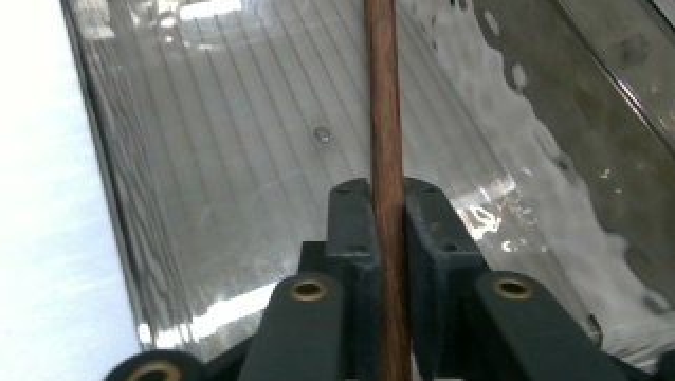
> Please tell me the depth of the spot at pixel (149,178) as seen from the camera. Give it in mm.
About 192mm.
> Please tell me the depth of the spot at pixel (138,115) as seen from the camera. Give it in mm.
About 205mm.
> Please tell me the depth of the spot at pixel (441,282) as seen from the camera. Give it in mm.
About 74mm.
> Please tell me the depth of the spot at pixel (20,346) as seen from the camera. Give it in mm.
About 163mm.
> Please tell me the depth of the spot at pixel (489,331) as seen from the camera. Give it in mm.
About 62mm.
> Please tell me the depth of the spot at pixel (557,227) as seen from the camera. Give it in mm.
About 188mm.
